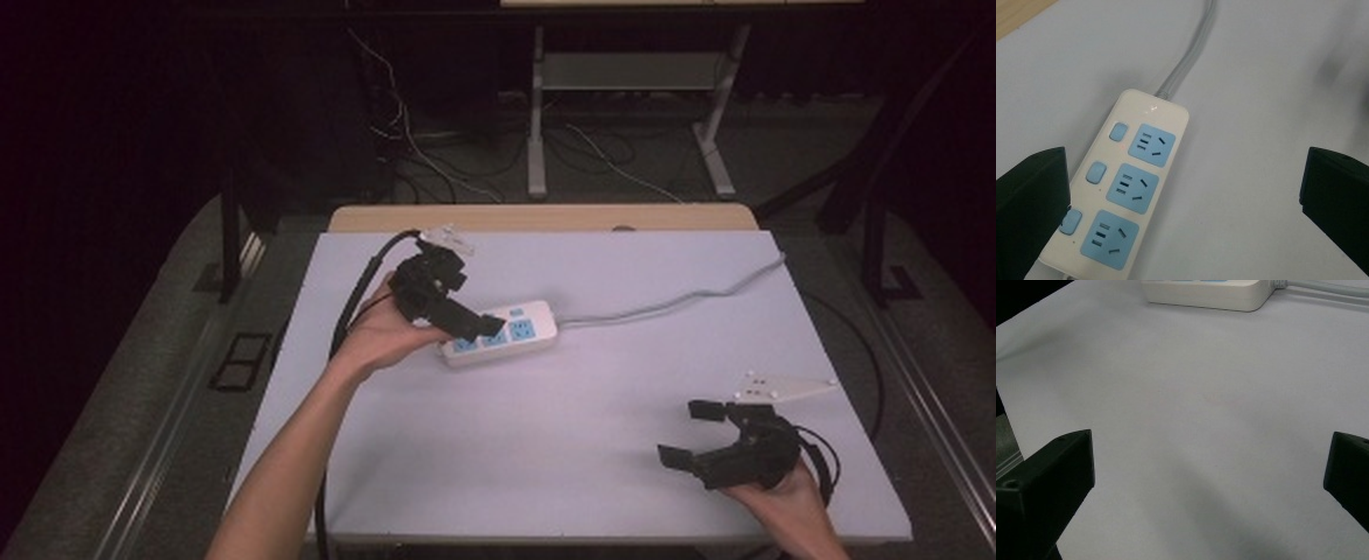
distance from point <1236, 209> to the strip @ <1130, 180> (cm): 11
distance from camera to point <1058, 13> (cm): 31
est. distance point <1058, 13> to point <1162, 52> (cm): 15
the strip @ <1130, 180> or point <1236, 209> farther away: point <1236, 209>
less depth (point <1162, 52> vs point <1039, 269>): point <1039, 269>
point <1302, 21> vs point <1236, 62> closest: point <1236, 62>
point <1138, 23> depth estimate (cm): 33
